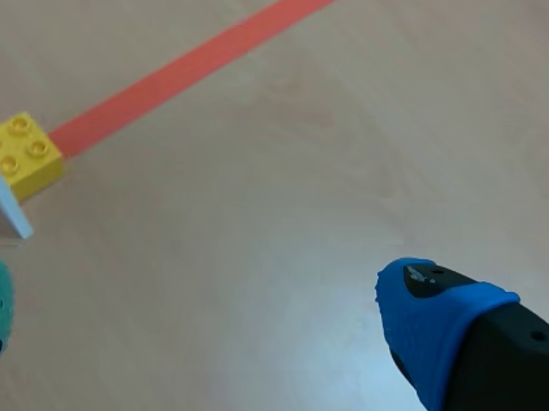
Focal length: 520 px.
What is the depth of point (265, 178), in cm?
28.4
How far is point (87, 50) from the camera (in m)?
0.299
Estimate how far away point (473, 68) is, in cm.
32.3
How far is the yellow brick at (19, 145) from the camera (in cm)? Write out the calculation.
Actual size ≈ 3.6 cm
Edges: (4, 122), (45, 186)
Apparent size = sqrt((45 - 4)^2 + (186 - 122)^2) = 76 px
Depth = focal length * actual size / apparent size = 520 * 3.6 / 76 = 24.6 cm
